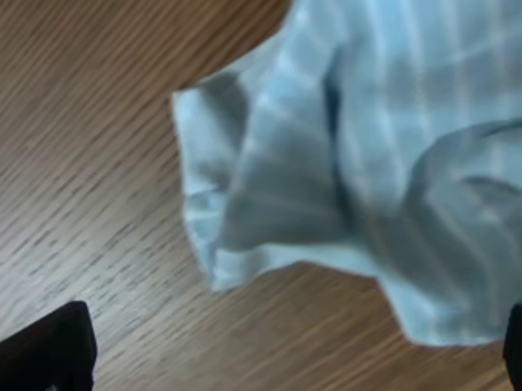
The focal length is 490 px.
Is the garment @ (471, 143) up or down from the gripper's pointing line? up
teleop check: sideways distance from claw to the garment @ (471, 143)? right: 39 millimetres
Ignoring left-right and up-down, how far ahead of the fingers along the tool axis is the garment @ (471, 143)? 38 millimetres
